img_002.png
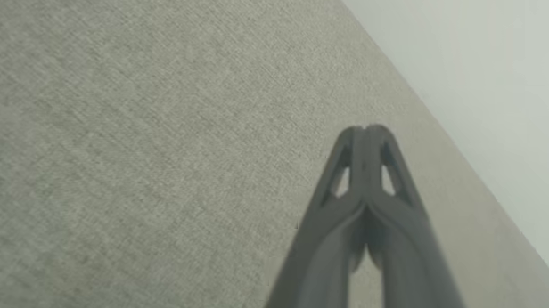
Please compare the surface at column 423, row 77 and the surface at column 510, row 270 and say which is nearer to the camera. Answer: surface at column 510, row 270
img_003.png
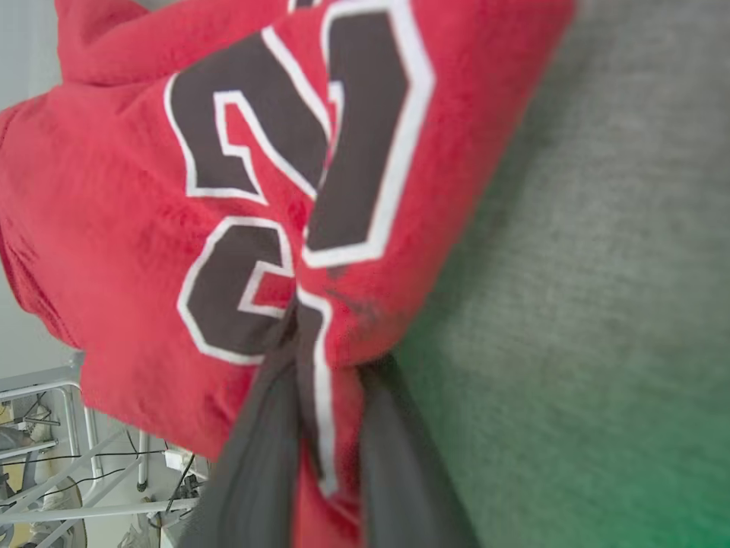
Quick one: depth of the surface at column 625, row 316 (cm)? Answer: 5.8
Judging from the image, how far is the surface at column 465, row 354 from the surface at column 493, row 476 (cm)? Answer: 2.6
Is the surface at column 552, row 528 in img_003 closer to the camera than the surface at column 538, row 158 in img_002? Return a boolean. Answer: True
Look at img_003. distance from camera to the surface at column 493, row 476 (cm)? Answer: 7.8
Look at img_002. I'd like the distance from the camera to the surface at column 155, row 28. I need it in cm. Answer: 22.6
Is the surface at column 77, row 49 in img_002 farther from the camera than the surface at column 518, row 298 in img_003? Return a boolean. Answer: True
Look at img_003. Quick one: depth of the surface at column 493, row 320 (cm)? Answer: 7.1
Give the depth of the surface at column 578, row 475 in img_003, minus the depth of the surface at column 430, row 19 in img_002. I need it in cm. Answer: -51.5
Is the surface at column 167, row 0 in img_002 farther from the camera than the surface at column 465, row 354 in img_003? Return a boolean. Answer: True
